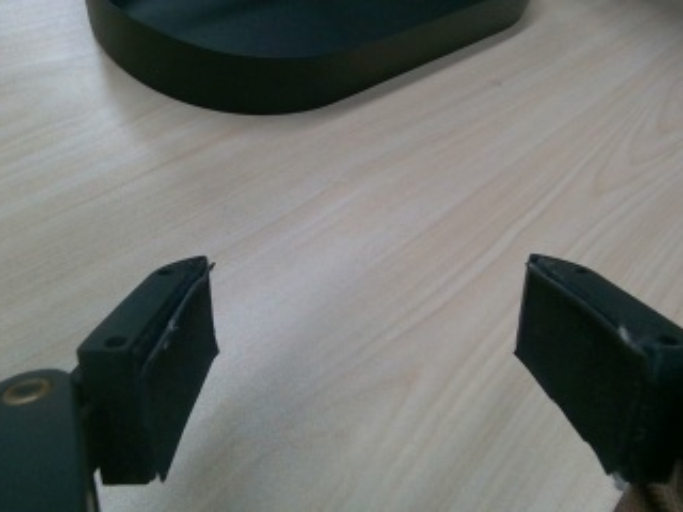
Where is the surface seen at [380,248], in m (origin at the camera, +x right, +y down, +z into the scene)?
(0.015, -0.003, 0.180)

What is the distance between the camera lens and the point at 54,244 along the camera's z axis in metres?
0.151

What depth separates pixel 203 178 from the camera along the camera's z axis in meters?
0.179

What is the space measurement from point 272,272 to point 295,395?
0.044 meters

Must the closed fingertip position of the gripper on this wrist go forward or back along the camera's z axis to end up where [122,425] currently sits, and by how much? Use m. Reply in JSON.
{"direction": "back", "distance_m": 0.047}

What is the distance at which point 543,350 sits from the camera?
0.094 meters

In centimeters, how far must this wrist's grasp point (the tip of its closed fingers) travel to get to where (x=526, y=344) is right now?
3.9

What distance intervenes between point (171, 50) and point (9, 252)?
9.6 centimetres

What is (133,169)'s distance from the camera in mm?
174

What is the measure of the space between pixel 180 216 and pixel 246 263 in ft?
0.101

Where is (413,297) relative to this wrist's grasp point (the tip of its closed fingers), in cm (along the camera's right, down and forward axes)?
(2.1, 0.8, 5.8)

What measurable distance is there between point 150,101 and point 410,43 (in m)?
0.126

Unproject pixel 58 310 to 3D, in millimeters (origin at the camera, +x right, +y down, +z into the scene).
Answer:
(-88, 17, 140)

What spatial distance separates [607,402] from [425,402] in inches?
3.16

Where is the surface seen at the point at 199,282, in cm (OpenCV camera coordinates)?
(-2.8, 0.5, 9.1)

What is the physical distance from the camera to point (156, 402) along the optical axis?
7.1cm

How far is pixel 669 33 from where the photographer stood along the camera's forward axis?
341mm

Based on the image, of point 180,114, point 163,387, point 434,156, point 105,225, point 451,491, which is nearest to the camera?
point 163,387

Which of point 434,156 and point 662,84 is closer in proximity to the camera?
point 434,156

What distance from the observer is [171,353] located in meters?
0.077

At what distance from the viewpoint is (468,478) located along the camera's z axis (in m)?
0.141

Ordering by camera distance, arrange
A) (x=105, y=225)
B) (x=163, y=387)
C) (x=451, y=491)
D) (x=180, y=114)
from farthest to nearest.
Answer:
(x=180, y=114), (x=105, y=225), (x=451, y=491), (x=163, y=387)

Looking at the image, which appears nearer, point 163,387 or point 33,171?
point 163,387

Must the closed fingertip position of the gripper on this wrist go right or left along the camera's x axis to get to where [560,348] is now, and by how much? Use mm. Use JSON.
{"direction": "right", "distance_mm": 36}

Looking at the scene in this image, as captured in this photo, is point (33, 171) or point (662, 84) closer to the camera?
point (33, 171)

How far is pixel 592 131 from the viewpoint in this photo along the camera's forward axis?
0.834 feet

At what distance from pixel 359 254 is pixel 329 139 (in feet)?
0.198
